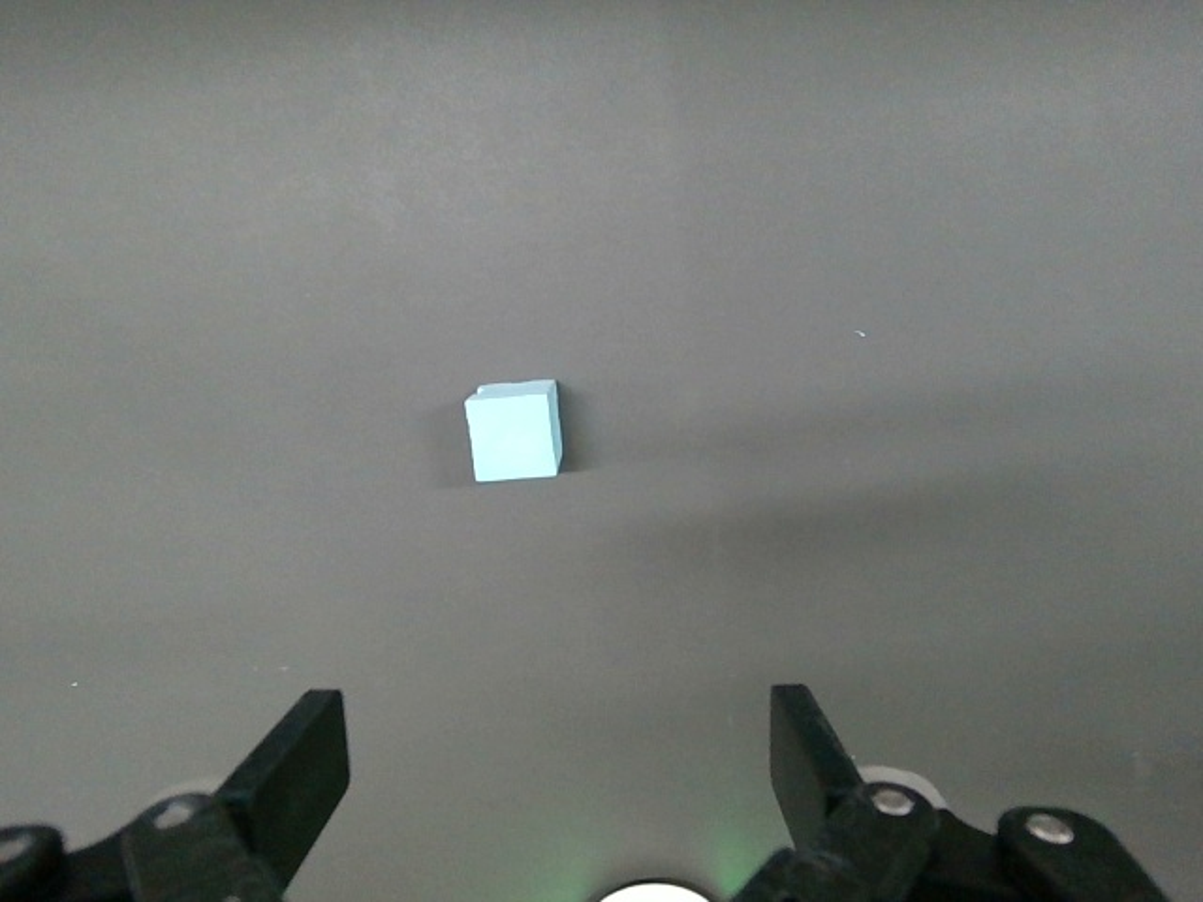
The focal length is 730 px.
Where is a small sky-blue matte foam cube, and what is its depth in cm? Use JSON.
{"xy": [512, 414], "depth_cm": 50.0}
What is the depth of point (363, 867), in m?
0.674
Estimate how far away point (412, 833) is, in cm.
66.3
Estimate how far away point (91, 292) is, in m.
0.545
